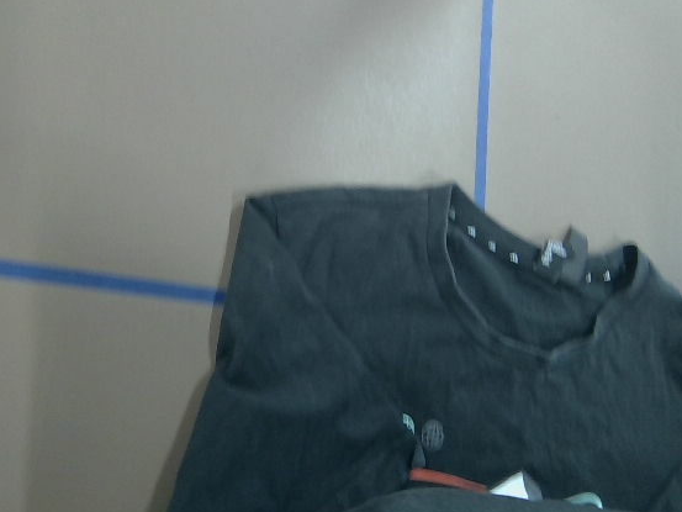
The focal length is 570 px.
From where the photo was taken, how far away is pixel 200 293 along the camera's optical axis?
0.360 m

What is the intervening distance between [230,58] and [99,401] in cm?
23.5

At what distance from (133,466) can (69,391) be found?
0.188 ft

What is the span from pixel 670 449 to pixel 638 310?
0.118 m

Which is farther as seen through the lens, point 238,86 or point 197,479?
point 238,86

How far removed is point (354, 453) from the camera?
0.370 m

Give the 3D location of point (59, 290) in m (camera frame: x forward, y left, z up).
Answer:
(0.331, 0.163, -0.020)

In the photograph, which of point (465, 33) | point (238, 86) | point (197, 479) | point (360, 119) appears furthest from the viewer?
point (465, 33)

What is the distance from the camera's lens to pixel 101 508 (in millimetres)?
323

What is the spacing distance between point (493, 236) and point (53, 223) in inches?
11.92

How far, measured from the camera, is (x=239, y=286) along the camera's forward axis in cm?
36.4

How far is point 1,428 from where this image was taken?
1.020 ft

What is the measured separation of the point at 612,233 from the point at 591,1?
21.4 cm

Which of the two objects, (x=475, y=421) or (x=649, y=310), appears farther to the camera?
(x=649, y=310)

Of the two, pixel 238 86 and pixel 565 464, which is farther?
pixel 565 464

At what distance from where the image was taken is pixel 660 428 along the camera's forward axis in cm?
47.5

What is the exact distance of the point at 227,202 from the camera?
14.73 inches

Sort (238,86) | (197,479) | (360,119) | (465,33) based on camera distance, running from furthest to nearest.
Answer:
(465,33)
(360,119)
(238,86)
(197,479)

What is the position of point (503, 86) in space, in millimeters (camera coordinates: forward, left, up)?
(472, -133, 139)

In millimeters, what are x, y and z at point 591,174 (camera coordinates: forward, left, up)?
(494, -214, 70)

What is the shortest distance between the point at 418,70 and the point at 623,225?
225 millimetres

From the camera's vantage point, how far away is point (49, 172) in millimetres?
338

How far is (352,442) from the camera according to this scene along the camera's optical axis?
1.215 ft
